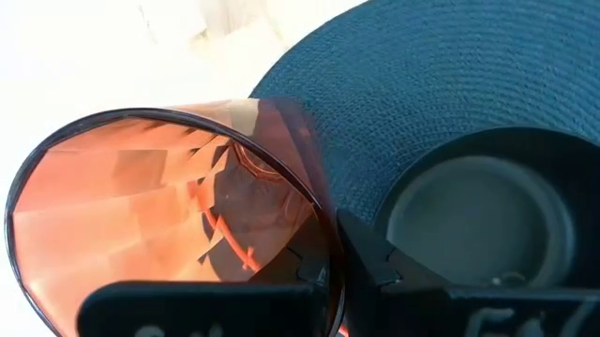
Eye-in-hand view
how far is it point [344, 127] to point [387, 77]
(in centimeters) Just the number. 4.9
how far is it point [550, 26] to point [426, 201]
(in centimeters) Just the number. 14.4
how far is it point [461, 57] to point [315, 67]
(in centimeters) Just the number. 10.6
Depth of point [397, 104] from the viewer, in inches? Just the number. 8.8
